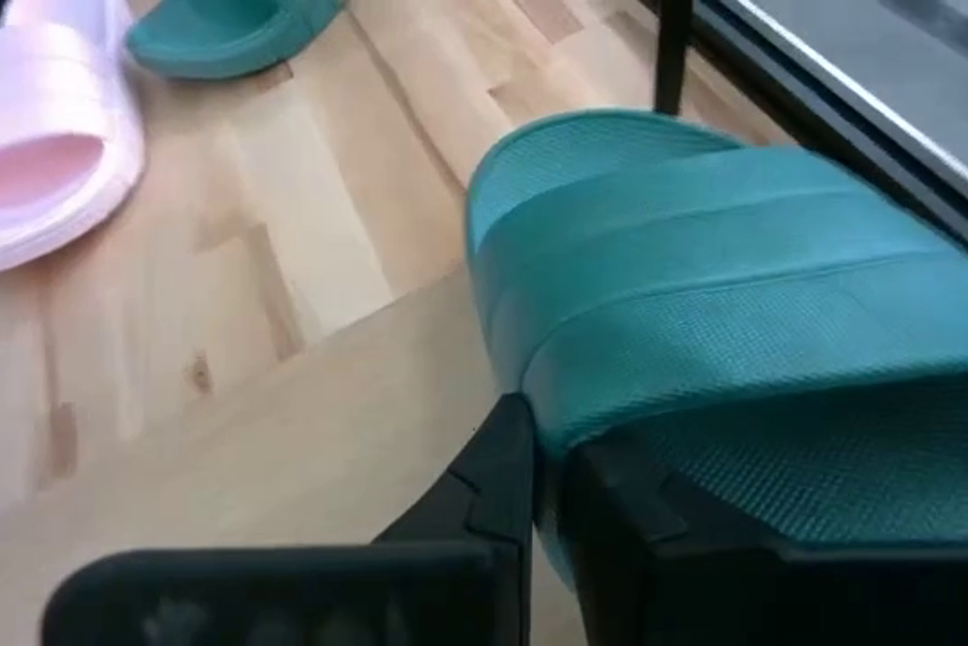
Query: Relative to the gripper, how far over to the left or right is the pink slide at (34, 117)? (Unit: cm)
Result: left: 24.7 cm
Query: Tell me the gap between the fingertips and the teal slide at (203, 38). (Unit: cm)
Result: 34.2 cm
Query: what's the forward distance to the pink slide at (34, 117) from the fingertips along the approach axis
(Unit: cm)
Result: 21.6 cm
Query: In the end effector frame, what up/down move lines me up with the pink slide at (34, 117)? (Unit: cm)
Result: up: 4.8 cm
